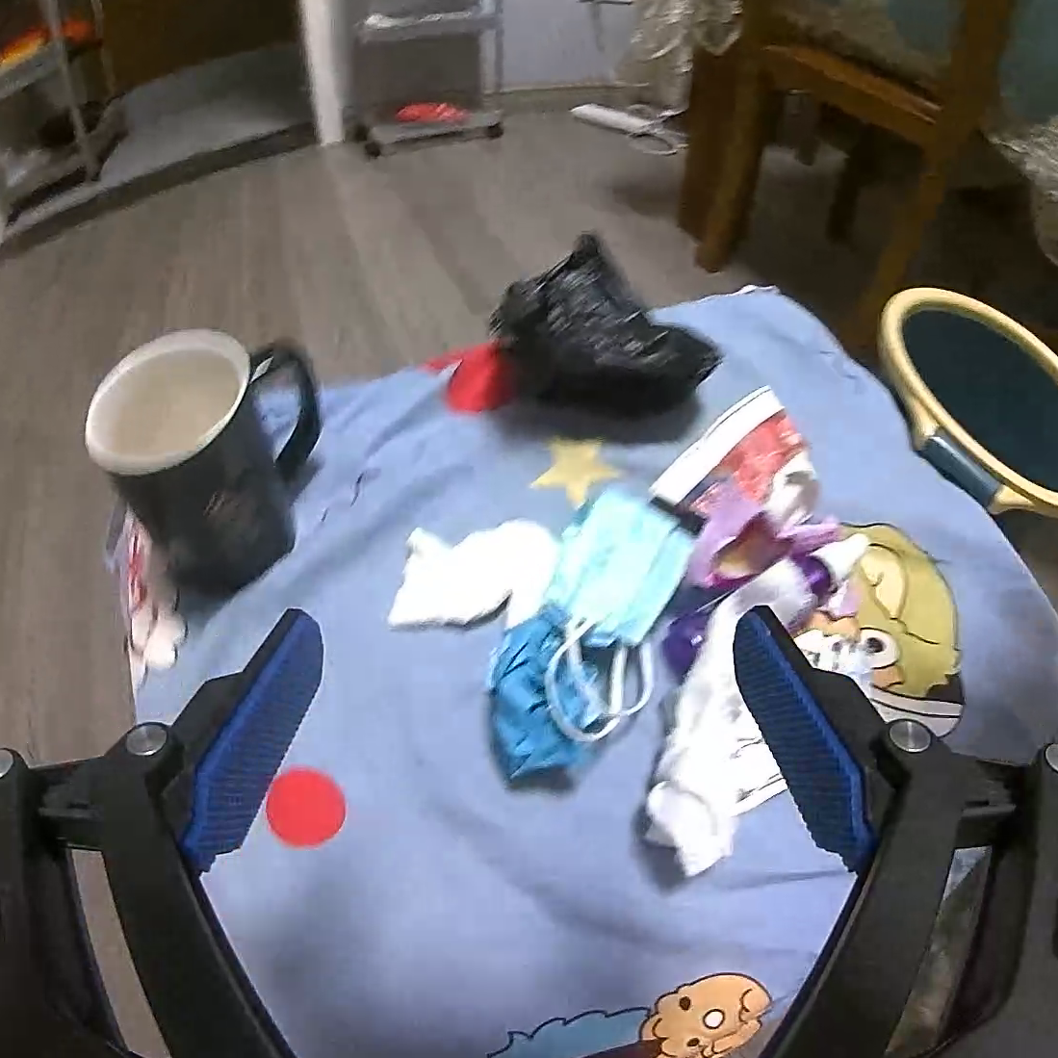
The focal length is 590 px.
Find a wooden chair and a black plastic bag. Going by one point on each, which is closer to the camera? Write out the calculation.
Wooden chair: pixel (854, 65), depth ≈ 54.8 cm
Black plastic bag: pixel (604, 340), depth ≈ 34.2 cm
Compare the depths: 34.2 < 54.8
Closer: black plastic bag
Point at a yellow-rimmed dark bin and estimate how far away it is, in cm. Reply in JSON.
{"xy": [1003, 422], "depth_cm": 48.4}
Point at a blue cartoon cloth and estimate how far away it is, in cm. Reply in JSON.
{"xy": [440, 846], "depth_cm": 21.2}
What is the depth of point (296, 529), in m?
0.311
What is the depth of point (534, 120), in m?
1.406
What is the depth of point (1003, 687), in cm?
24.5
